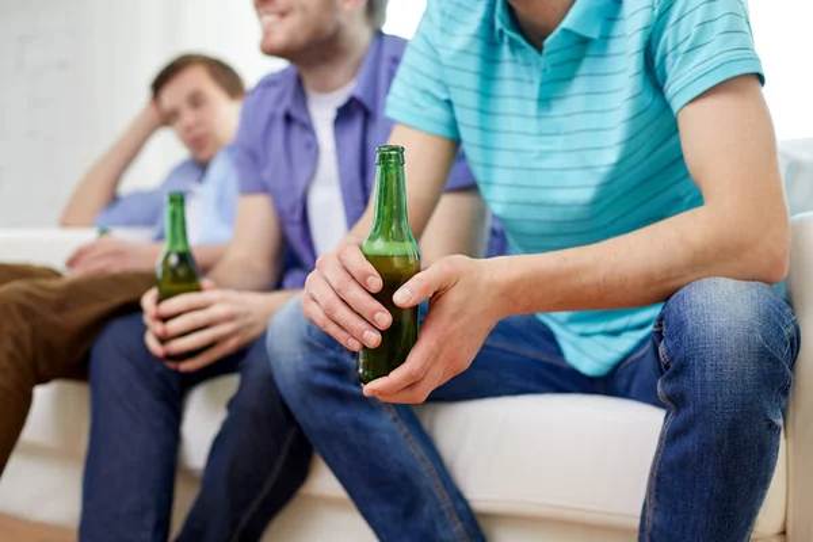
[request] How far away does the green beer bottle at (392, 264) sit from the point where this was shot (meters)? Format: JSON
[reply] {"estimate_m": 1.418}
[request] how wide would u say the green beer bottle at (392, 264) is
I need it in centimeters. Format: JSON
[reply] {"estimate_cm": 5.3}
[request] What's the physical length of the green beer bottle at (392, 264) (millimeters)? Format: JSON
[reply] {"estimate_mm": 220}
